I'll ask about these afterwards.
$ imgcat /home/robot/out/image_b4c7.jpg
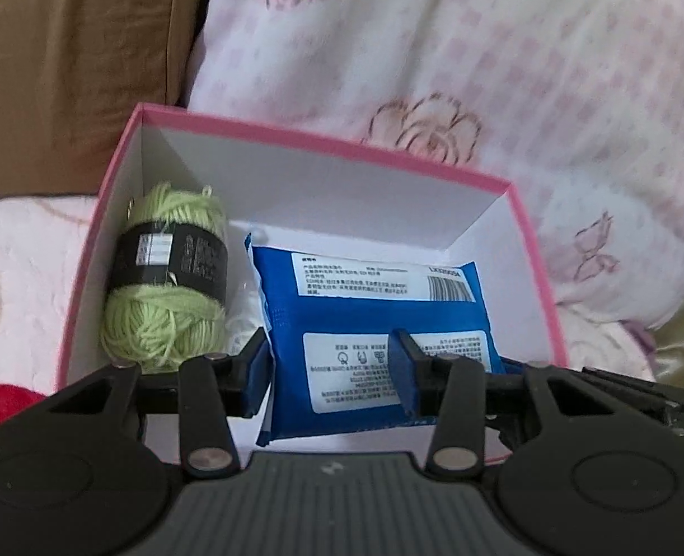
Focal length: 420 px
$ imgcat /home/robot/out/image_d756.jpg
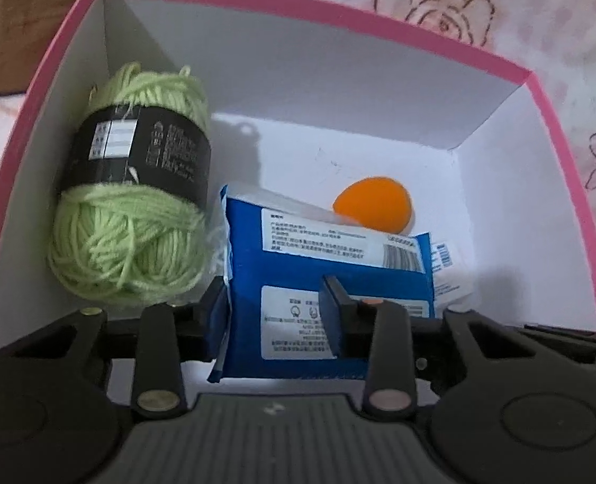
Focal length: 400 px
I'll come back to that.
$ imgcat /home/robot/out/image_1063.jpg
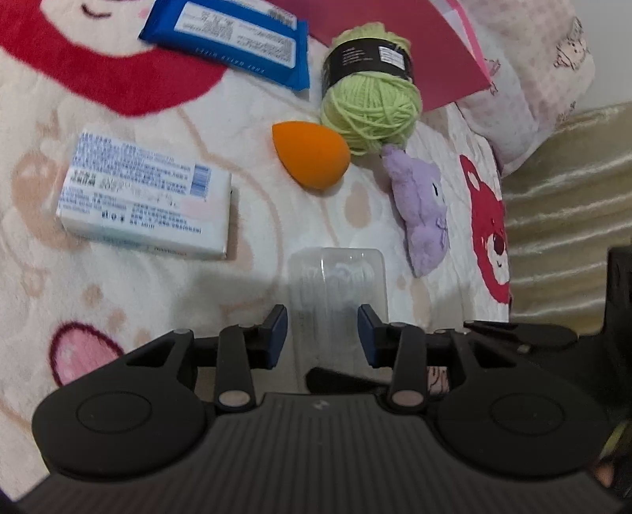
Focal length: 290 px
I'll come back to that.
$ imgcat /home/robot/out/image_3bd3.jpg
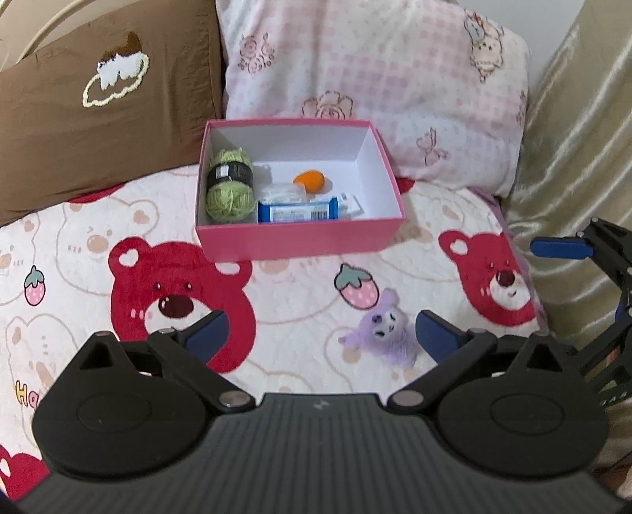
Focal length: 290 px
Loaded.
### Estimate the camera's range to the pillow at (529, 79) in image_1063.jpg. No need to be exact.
Measured from the camera, the pillow at (529, 79) in image_1063.jpg is 38 cm away.

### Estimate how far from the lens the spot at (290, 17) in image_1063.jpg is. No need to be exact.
The camera is separated from the spot at (290, 17) in image_1063.jpg by 19 cm.

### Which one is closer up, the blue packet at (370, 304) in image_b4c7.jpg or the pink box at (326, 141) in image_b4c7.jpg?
Of the blue packet at (370, 304) in image_b4c7.jpg and the pink box at (326, 141) in image_b4c7.jpg, nearest the camera position is the blue packet.

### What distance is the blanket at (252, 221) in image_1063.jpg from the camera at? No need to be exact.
The depth of the blanket at (252, 221) in image_1063.jpg is 16 cm.

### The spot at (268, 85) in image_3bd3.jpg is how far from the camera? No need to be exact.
The photo places the spot at (268, 85) in image_3bd3.jpg at a depth of 44 cm.

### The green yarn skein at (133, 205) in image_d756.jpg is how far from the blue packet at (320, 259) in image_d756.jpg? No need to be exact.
The 3D distance between the blue packet at (320, 259) in image_d756.jpg and the green yarn skein at (133, 205) in image_d756.jpg comes to 8 cm.

